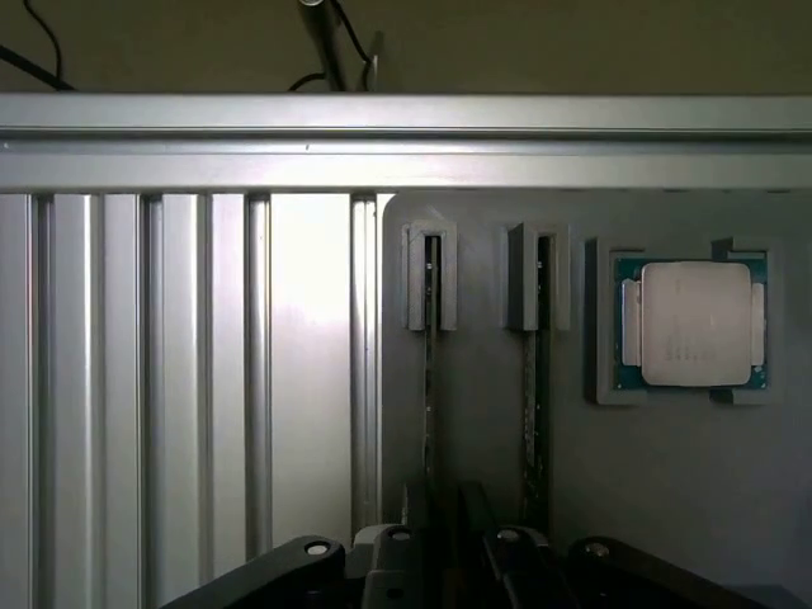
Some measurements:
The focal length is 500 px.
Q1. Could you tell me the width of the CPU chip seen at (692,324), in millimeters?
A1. 50 mm

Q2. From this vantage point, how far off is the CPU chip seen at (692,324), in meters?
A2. 0.167 m

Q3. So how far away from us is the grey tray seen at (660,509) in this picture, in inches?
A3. 7.1 in

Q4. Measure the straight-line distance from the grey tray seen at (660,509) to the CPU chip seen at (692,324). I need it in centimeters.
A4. 6.9 cm

